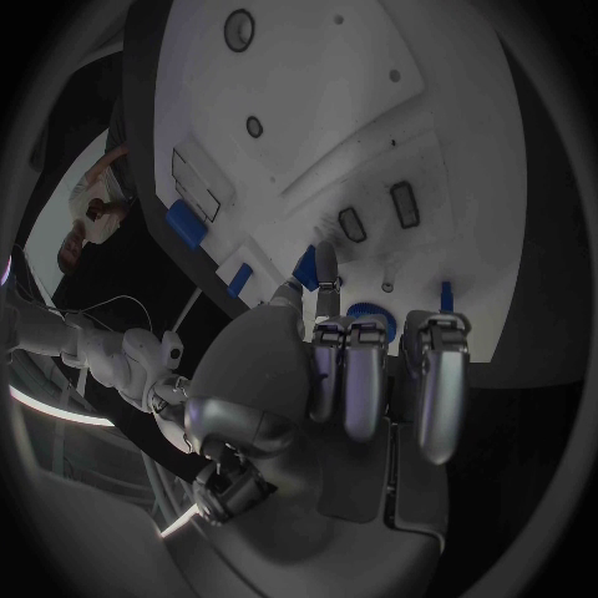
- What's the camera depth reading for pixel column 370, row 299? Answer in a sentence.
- It's roughly 0.162 metres from the lens.
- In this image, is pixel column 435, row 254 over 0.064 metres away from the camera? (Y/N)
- Y
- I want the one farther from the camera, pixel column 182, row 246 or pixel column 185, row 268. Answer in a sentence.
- Pixel column 185, row 268 is further away.
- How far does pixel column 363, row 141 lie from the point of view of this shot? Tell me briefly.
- Looks like 0.073 metres.
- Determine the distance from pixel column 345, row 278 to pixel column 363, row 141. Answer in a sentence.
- They're about 0.102 metres apart.
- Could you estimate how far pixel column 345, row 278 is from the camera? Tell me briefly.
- Somewhere near 0.160 metres.
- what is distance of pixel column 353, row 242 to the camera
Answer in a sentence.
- Pixel column 353, row 242 sits about 0.116 metres away.
